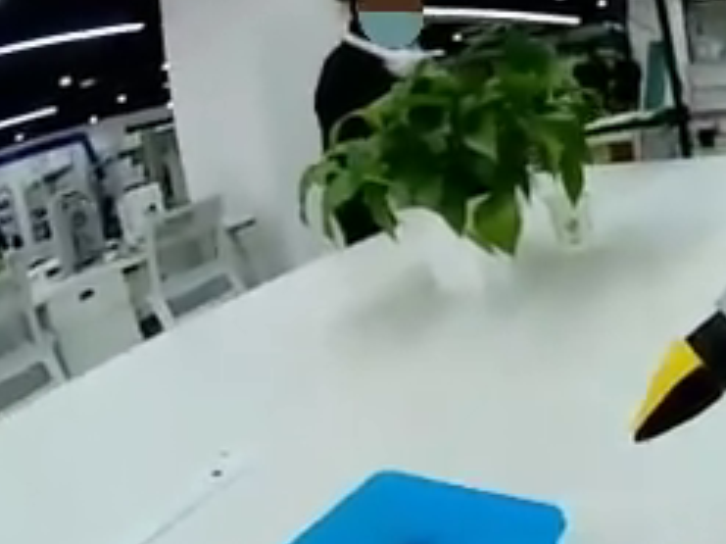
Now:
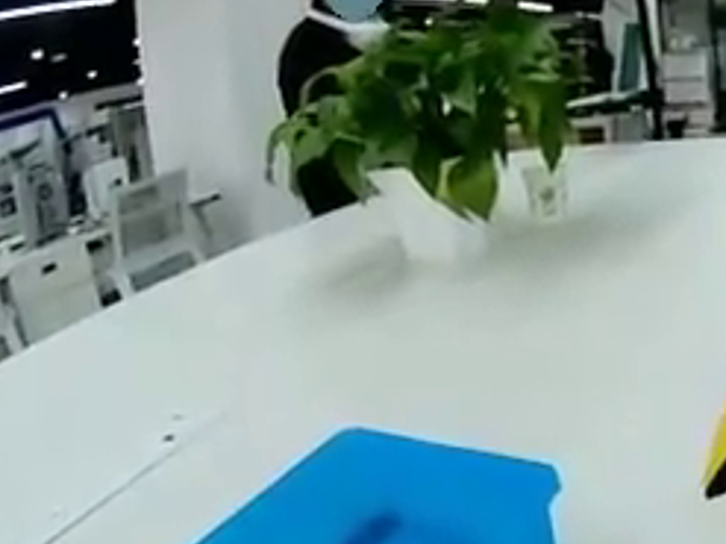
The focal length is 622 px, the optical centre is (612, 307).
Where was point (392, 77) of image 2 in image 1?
[416, 122]
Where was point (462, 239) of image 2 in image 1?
[490, 272]
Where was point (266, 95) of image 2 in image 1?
[300, 120]
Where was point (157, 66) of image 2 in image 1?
[186, 93]
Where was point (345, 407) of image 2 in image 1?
[380, 446]
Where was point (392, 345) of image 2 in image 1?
[424, 382]
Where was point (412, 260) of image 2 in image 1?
[442, 291]
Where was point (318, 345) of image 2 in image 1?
[355, 381]
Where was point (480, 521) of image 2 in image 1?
out of view
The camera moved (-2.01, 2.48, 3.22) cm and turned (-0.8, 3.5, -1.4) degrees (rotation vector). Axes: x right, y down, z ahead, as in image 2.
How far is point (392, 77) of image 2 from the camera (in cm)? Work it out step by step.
Same point in image 1: (416, 122)
Lens distortion: too large to triangulate
Estimated depth: about 65.8 cm
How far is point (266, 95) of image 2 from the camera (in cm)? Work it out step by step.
Same point in image 1: (300, 120)
Lens distortion: too large to triangulate
Estimated depth: about 268.9 cm
